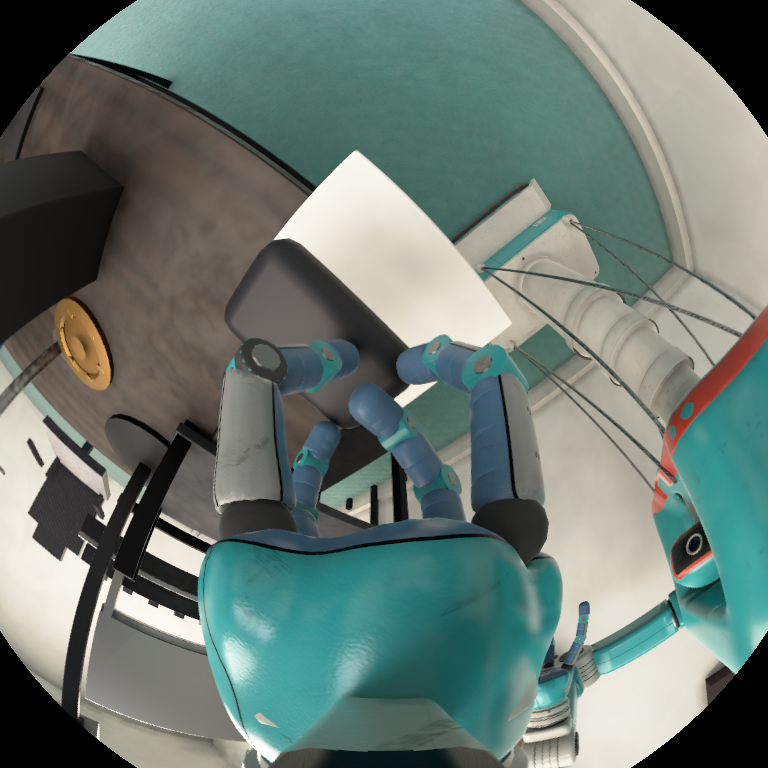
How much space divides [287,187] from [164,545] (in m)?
3.61

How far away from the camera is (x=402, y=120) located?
0.58m

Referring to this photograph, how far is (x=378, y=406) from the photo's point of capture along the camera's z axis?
10.1 cm

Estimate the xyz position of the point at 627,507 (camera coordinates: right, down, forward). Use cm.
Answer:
(82.5, 41.9, 60.5)

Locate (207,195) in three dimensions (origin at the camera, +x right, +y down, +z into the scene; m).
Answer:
(-0.133, -0.142, 0.142)

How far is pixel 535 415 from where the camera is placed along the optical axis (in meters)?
1.15

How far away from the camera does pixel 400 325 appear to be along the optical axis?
210 millimetres

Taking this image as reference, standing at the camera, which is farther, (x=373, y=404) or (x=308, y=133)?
(x=308, y=133)

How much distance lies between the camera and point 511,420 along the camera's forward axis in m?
0.05

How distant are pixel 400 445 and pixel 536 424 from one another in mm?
1239

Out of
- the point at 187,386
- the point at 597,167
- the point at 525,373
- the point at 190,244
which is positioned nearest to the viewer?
the point at 190,244

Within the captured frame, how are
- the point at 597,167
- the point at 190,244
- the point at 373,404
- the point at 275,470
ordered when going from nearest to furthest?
the point at 275,470
the point at 373,404
the point at 190,244
the point at 597,167

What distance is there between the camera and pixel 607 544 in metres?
0.59

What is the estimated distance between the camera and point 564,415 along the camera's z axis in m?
1.03

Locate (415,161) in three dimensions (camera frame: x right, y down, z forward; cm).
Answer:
(9.9, -70.2, 66.6)

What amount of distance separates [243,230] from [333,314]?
0.418 feet

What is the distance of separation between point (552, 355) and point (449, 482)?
1260 mm

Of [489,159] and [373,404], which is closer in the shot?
[373,404]

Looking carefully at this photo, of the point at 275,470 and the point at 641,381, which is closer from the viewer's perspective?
the point at 275,470

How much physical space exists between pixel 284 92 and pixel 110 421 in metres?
1.02

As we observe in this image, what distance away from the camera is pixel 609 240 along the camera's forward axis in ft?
2.50

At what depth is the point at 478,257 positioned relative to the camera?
29.20 inches

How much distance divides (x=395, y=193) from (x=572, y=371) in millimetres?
1259
